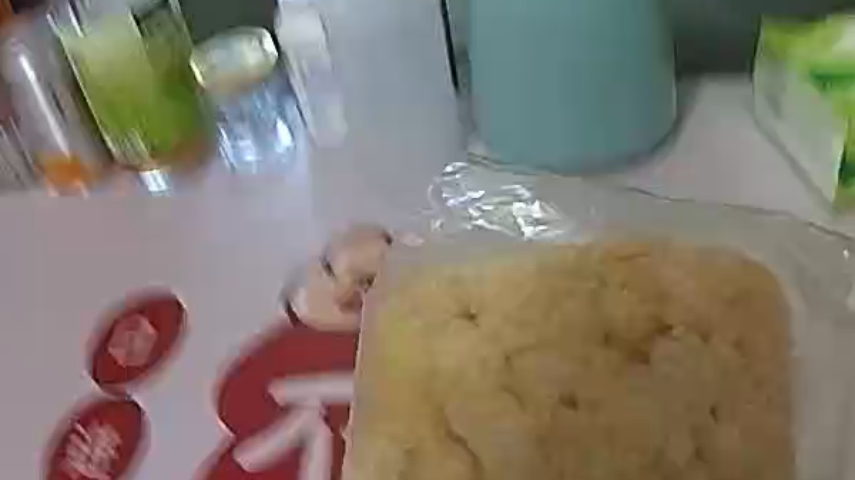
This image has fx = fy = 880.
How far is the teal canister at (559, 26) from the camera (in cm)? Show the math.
Real size ~ 9.5 cm
Edge pixels: (469, 31), (666, 21)
Apparent size = sqrt((666 - 469)**2 + (31 - 21)**2) = 197 px
Distance from the camera = focal length * real size / apparent size = 880 * 9.5 / 197 = 42.4 cm
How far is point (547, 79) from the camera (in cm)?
41.0
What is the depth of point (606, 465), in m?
0.085
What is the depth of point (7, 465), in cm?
34.5
